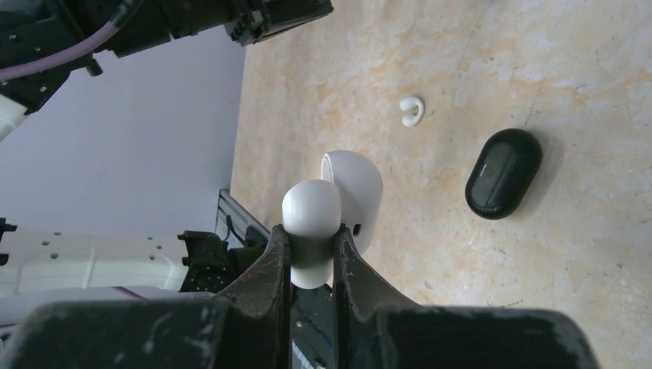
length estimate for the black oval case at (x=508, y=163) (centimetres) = 6.5
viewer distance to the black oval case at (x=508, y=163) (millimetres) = 224
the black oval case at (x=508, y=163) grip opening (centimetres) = 3.7
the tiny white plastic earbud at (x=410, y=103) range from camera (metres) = 0.314
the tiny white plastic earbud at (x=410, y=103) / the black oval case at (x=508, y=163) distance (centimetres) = 11.8
